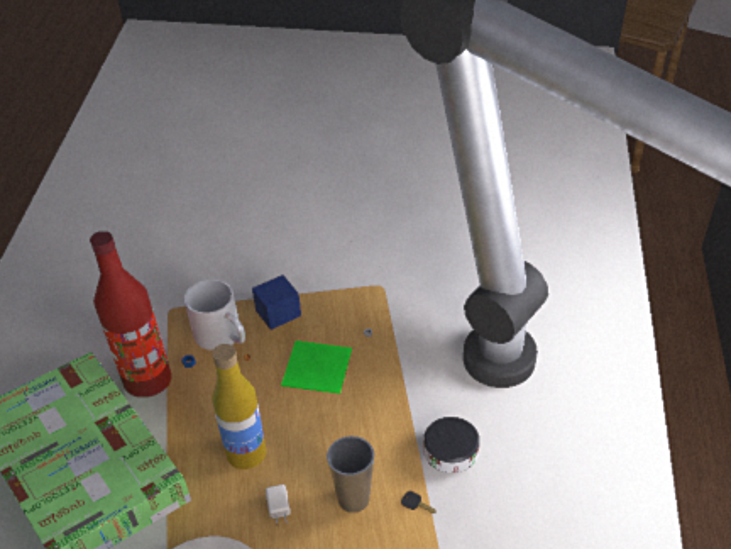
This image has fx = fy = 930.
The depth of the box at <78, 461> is 1.33 metres.
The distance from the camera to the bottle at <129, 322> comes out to 1.37 metres.
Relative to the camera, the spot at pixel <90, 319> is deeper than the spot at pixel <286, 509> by 0.30 metres.
